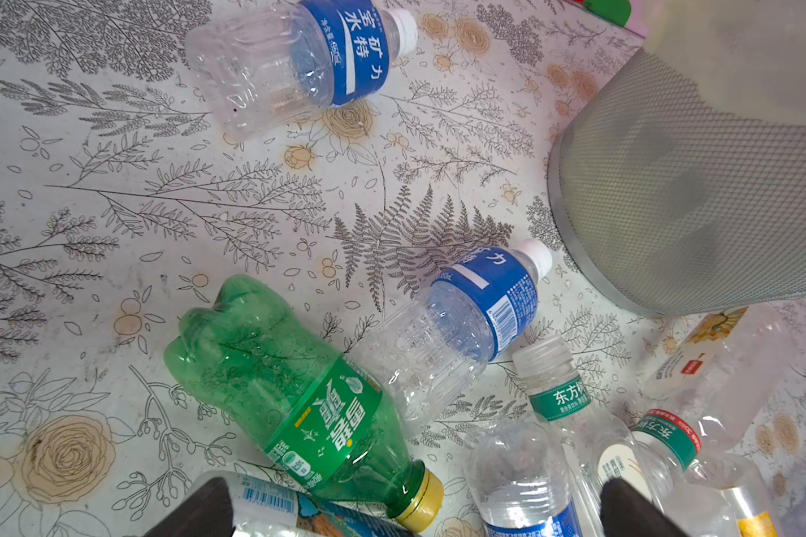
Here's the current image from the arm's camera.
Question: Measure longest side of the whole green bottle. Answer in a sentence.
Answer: I'd put the whole green bottle at 16.1 centimeters.

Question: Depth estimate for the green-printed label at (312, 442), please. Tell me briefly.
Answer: Close to 18.1 centimeters.

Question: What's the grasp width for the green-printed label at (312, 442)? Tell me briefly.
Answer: About 3.3 centimeters.

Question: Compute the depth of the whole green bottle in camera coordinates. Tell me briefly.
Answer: 18.4 centimeters, roughly.

